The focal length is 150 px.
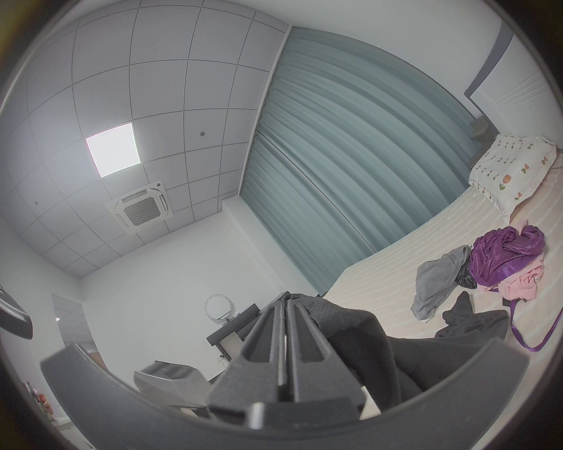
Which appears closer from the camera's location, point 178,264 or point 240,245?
point 178,264

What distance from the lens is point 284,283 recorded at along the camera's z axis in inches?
110.44

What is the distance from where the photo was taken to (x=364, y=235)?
5.588ft

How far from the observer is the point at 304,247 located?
2601mm

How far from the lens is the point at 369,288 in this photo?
2.907 ft

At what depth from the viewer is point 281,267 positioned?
294.2 centimetres

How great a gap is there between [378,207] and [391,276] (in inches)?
35.87

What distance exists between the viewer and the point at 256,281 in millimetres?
2981

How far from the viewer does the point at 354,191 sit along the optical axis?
1.59 meters

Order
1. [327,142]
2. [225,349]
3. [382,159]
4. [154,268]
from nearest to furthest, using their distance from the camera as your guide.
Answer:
[382,159]
[327,142]
[225,349]
[154,268]

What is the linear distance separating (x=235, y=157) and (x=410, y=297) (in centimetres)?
291.9

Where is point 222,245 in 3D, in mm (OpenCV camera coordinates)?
(-1259, 432, 3136)

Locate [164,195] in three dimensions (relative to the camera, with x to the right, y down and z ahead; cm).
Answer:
(-188.8, -48.7, 206.5)

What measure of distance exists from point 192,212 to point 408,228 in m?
3.56

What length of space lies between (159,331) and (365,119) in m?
4.19

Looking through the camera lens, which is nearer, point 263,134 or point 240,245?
point 263,134

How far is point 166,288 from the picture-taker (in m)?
2.29

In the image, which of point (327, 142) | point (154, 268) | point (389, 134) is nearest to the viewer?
point (389, 134)

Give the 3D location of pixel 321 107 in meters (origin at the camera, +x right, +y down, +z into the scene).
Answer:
(0.457, -1.319, 1.414)

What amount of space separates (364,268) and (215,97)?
100.33 inches

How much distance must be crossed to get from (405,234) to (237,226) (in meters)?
2.96

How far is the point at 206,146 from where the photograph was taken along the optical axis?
1.97 m

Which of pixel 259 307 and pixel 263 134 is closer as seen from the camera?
pixel 263 134
